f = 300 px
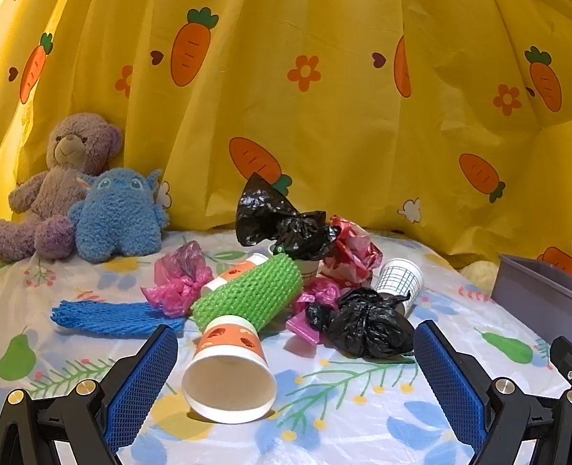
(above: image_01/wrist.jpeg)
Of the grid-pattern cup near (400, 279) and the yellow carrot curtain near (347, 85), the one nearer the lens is the grid-pattern cup.
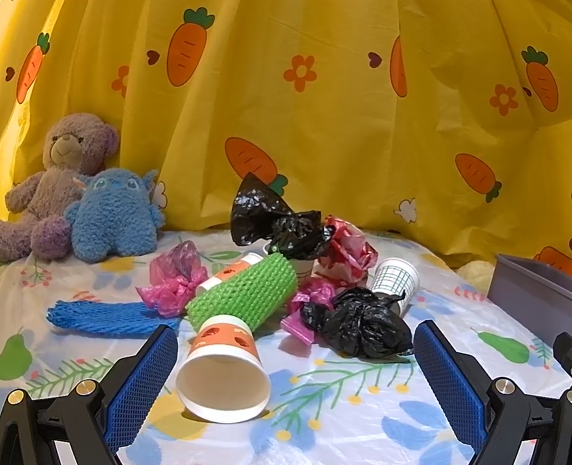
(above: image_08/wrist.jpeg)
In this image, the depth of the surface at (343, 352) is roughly 284 mm.
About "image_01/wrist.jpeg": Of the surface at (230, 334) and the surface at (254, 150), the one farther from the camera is the surface at (254, 150).
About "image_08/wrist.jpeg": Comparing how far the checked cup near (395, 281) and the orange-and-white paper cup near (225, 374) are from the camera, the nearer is the orange-and-white paper cup.
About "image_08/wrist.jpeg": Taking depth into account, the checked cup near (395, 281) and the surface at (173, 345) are 303 mm apart.
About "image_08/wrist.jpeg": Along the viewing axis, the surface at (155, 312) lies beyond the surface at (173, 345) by 212 mm.
